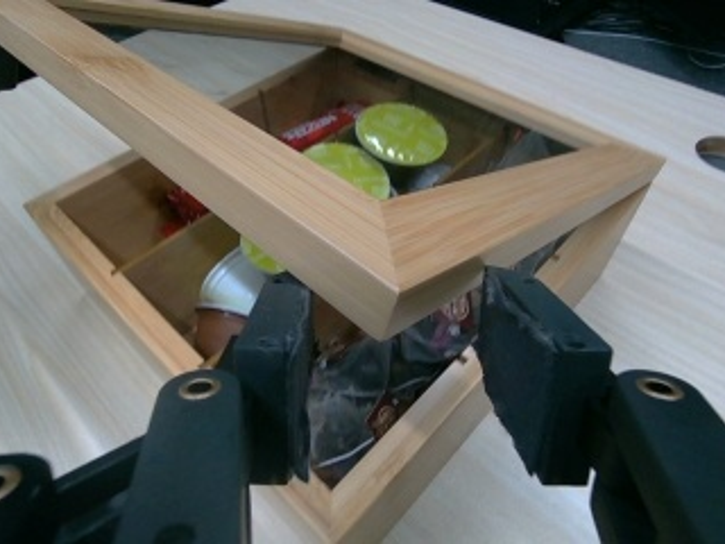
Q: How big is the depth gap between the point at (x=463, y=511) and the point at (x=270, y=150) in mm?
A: 102
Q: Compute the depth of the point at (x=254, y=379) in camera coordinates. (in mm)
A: 69
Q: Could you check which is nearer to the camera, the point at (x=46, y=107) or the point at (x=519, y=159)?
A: point at (x=519, y=159)
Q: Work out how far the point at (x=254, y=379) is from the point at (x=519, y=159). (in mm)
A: 243
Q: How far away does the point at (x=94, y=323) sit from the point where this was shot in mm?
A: 290
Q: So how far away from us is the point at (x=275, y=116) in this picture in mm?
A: 319
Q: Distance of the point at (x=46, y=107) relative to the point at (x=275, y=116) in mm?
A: 273
